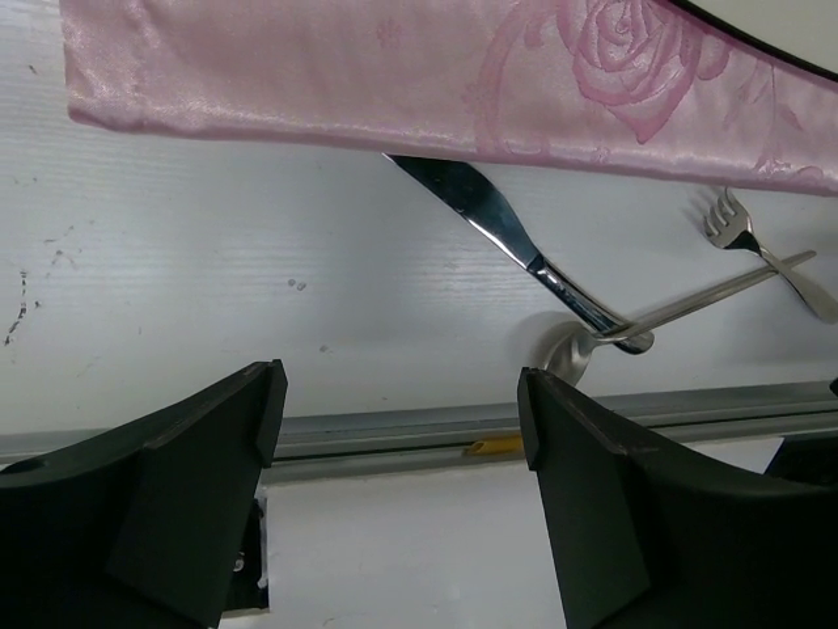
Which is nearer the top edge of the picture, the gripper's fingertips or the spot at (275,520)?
The gripper's fingertips
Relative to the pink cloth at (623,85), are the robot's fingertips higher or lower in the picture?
Lower
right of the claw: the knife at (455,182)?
Yes
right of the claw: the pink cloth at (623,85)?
Yes
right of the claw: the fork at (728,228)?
Yes
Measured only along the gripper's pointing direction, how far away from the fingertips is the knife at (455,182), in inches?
5.1
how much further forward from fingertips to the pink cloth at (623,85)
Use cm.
15.9
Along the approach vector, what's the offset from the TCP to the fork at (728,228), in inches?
6.1
